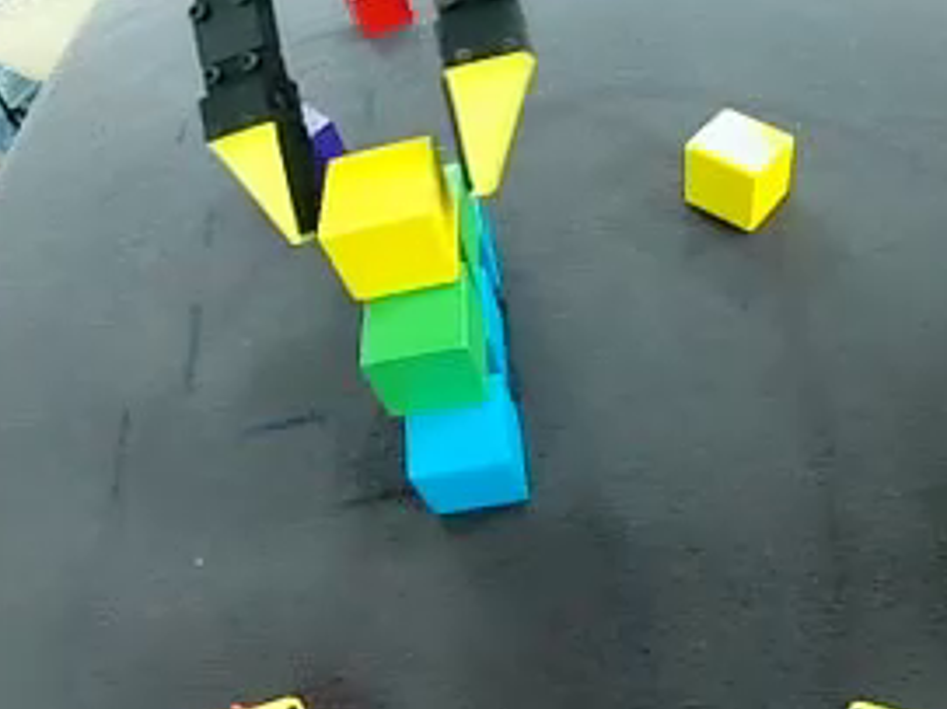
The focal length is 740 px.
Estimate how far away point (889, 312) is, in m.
0.246
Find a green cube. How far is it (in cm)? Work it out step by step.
Location: (424, 333)
Endpoints: (363, 351), (484, 334)
Size in pixels = sqrt((484 - 363)^2 + (351 - 334)^2) = 122 px
Real size: about 3.3 cm
Distance from the camera = focal length * real size / size in pixels = 740 * 3.3 / 122 = 20.0 cm
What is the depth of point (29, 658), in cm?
22.1
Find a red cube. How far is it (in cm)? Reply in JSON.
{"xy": [379, 1], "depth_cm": 34.8}
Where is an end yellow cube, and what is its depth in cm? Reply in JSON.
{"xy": [735, 158], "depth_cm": 24.4}
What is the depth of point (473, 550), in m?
0.225
